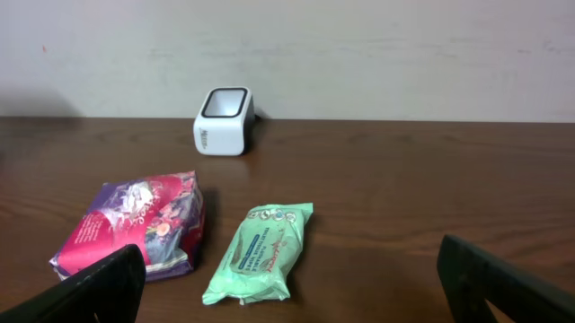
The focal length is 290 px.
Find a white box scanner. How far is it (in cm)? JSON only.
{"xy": [226, 116], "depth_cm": 48.2}
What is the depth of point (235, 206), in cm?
38.6
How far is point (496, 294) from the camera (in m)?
0.069
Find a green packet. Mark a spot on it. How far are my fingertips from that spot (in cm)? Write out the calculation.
Where the fingertips would meet: pixel (284, 267), depth ≈ 9.5 cm
Green packet: pixel (248, 279), depth ≈ 25.3 cm
Forward = object depth - fingertip depth = 25.3 - 9.5 = 15.8 cm
Right of the fingertips ≈ -3.2 cm
Down from the fingertips ≈ 6.9 cm
Total distance = √(forward² + right² + down²) = √(15.8² + (-3.2)² + 6.9²) = 17.5 cm
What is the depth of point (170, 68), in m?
0.610
